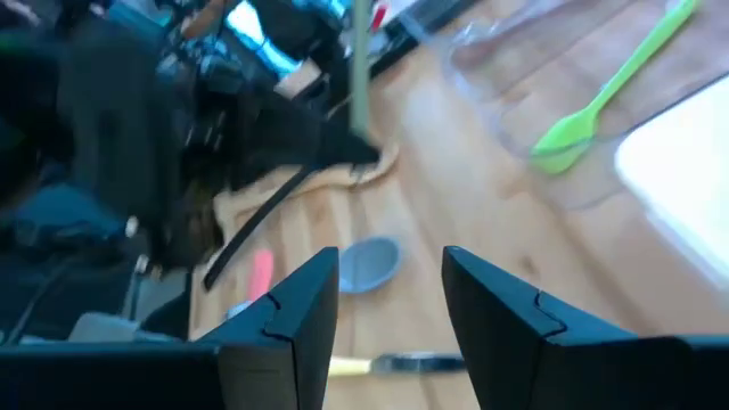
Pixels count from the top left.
Determine whether the pale green handle seen at (674, 18) is within 80 cm of the end-effector fingertips. Yes or no?
yes
